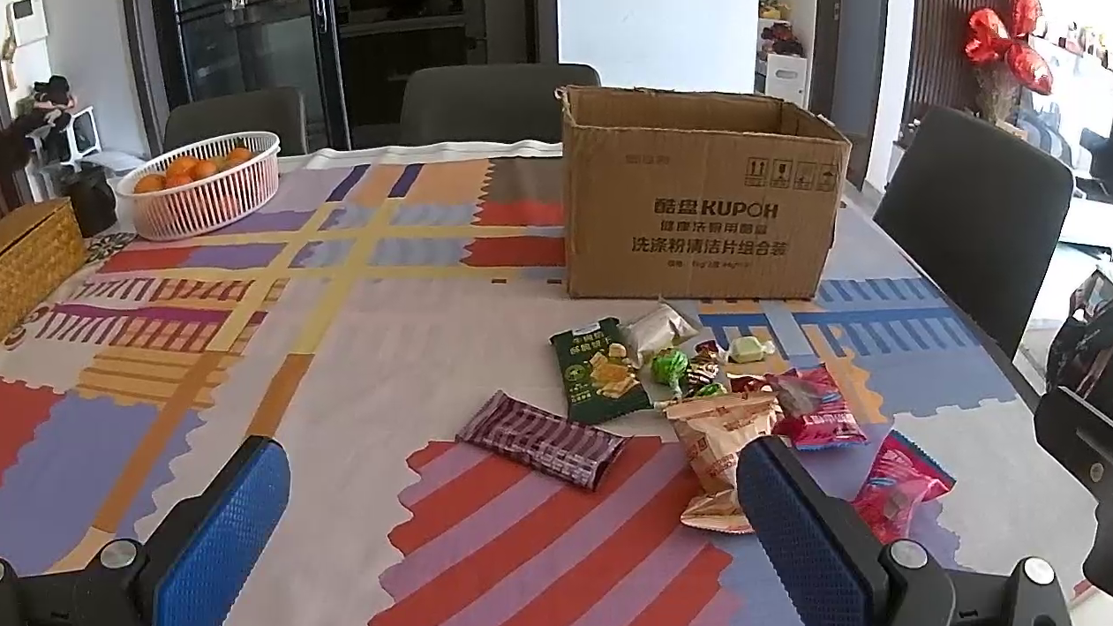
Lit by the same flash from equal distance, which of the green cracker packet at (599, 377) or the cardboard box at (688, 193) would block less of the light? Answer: The green cracker packet.
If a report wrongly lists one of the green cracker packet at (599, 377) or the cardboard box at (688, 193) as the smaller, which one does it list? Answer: The cardboard box.
